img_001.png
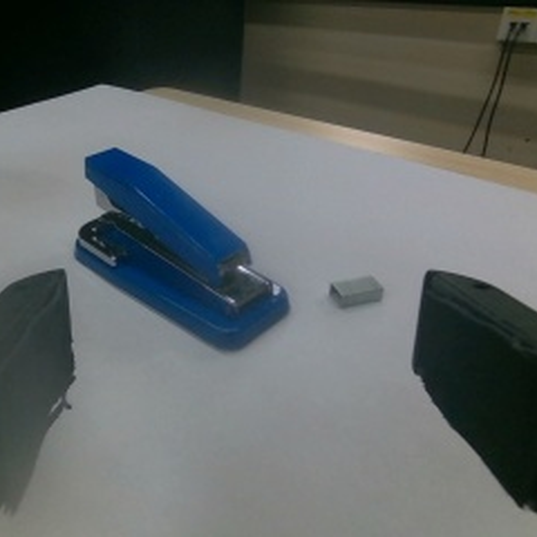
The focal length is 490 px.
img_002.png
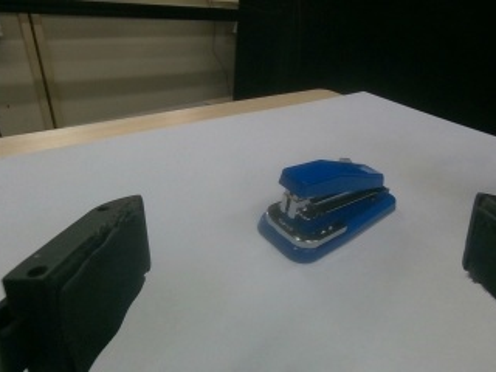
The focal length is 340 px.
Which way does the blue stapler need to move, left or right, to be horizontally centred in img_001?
Right.
